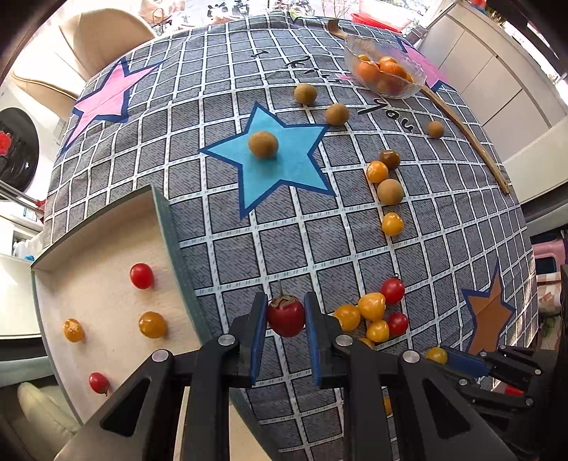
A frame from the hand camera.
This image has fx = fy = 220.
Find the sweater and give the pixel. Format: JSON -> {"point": null}
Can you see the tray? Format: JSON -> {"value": true}
